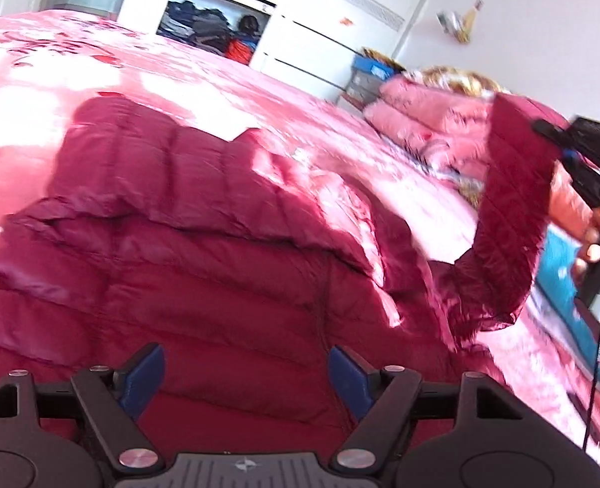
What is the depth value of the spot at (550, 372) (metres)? It's roughly 0.47 m from the lens.
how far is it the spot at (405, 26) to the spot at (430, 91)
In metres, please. Close to 1.29 m.
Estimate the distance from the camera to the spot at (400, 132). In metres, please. 1.40 m, roughly.
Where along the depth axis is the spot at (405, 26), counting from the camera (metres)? Maybe 2.22 m.
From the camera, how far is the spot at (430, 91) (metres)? It's 1.34 m away.
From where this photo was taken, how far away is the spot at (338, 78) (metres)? Roughly 2.33 m.
